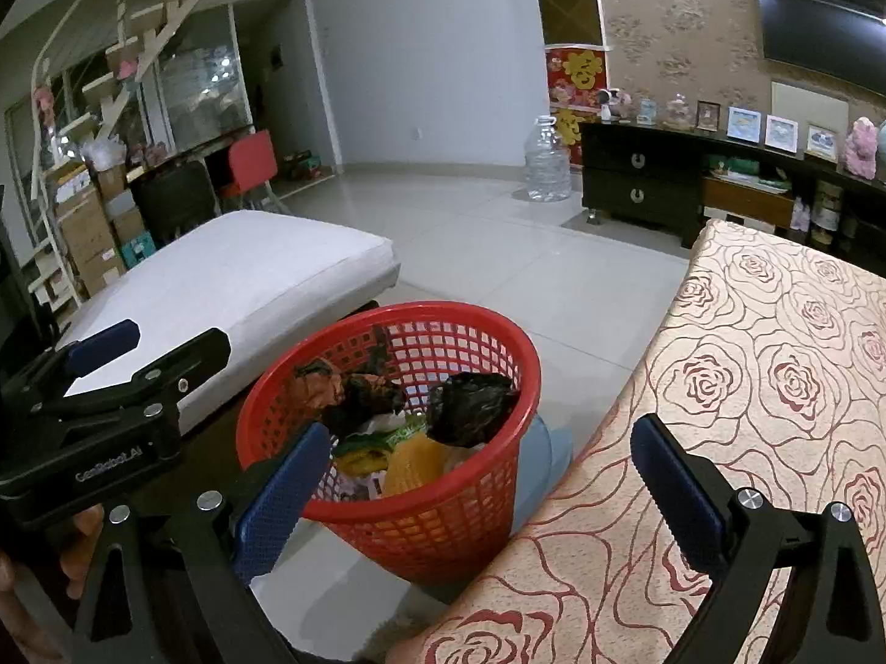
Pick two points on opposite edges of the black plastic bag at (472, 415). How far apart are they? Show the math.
Actual size ≈ 4.6 cm
Edges: (471, 447), (474, 373)
Apparent size = sqrt((474 - 471)^2 + (447 - 373)^2) = 74 px
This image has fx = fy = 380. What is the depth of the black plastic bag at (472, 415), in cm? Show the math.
Distance from the camera = focal length * actual size / apparent size = 380 * 4.6 / 74 = 23.6 cm
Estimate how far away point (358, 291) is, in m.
0.545
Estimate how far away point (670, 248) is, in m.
1.284
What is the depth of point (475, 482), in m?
0.164
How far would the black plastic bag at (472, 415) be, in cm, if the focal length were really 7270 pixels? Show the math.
Distance from the camera = focal length * actual size / apparent size = 7270 * 4.6 / 74 = 451.9 cm
